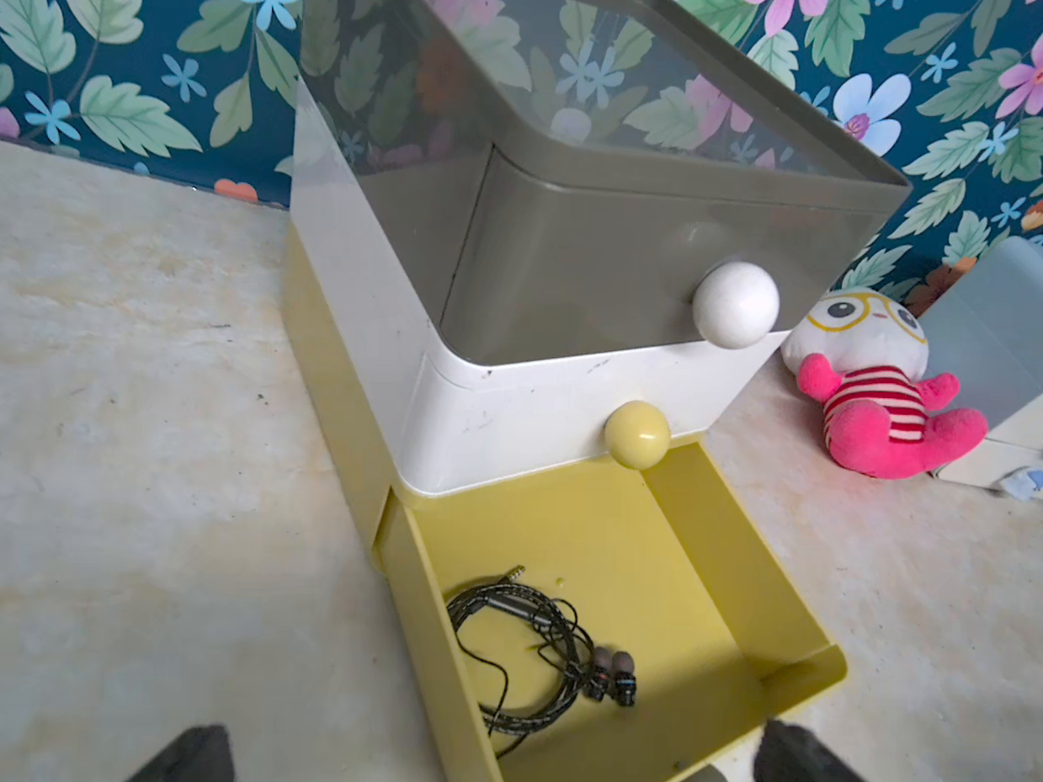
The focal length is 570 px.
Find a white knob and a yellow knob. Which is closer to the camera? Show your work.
White knob: at (736, 295), depth: about 19.1 cm
Yellow knob: at (635, 428), depth: about 24.3 cm
Compare the depths: 19.1 < 24.3
Closer to the camera: white knob
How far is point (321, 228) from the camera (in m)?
0.28
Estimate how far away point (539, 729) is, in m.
0.26
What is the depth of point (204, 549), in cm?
26.8
